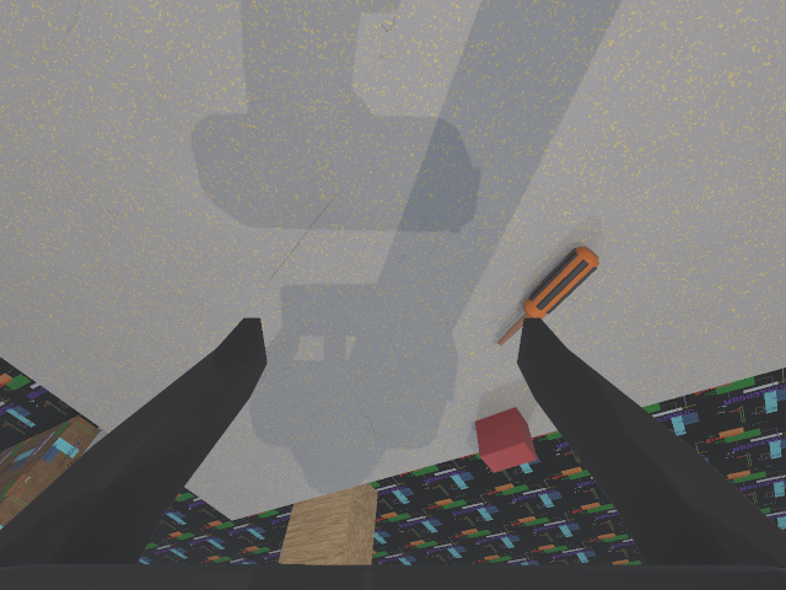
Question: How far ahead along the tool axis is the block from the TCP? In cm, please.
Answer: 11.9 centimeters along the approach axis.

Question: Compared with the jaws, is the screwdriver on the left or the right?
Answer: The answer is right.

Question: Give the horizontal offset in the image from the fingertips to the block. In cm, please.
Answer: 9.5 centimeters right, roughly.

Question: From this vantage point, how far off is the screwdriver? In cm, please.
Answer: Looks like 26.7 centimeters.

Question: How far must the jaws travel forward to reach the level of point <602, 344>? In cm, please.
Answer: Estimated 13.2 centimeters.

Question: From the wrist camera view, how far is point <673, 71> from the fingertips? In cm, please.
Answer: That's about 20.6 centimeters.

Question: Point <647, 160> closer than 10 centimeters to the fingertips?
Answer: No.

